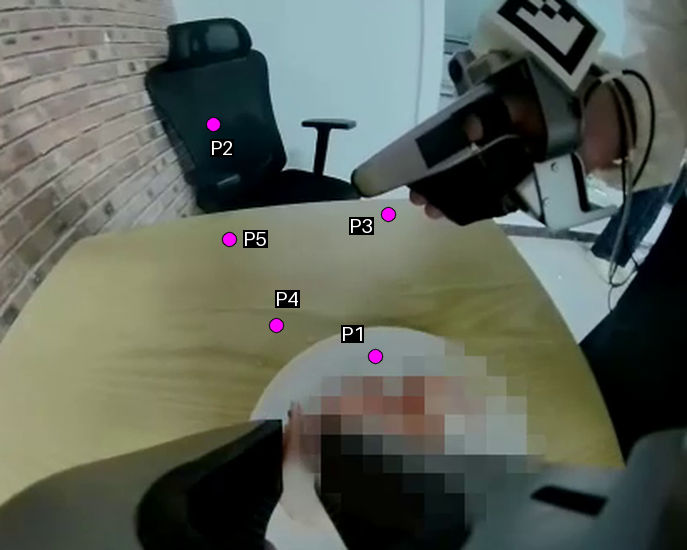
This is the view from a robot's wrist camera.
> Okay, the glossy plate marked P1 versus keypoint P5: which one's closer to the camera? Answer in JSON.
{"value": "glossy plate marked P1"}
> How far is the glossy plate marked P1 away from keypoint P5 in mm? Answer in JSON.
{"value_mm": 200}
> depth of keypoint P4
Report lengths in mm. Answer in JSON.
{"value_mm": 179}
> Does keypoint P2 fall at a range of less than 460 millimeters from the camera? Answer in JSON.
{"value": false}
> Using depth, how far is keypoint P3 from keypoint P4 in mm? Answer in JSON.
{"value_mm": 186}
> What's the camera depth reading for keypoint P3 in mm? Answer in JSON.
{"value_mm": 292}
